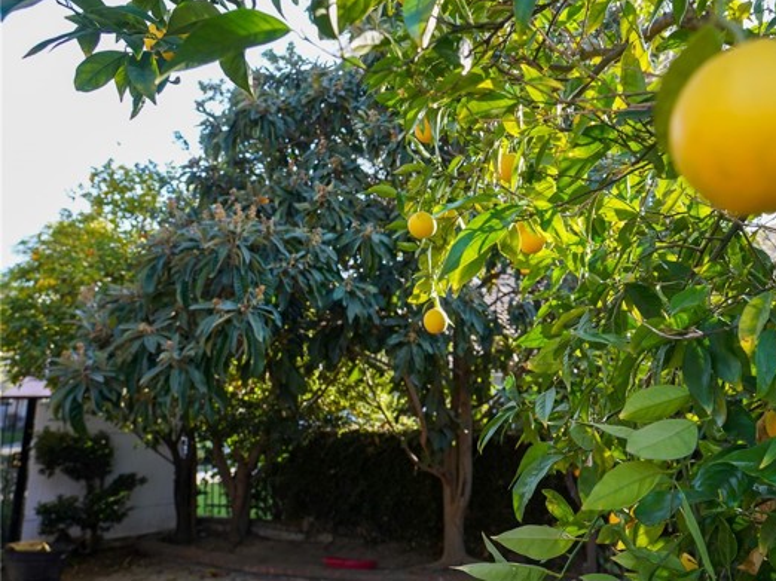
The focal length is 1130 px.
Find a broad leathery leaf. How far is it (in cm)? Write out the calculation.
Location: (683, 75)
Endpoints: (654, 130), (712, 27)
Size in the image = √((712 - 654)² + (130 - 27)²) = 118 px
True size ≈ 4.6 cm
Depth = focal length × true size / size in the image = 1130 × 4.6 / 118 = 44.1 cm
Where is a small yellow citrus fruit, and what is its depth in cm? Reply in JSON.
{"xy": [767, 127], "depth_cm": 43.2}
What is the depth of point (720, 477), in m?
0.49
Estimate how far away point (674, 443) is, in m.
0.48
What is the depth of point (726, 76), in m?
0.43
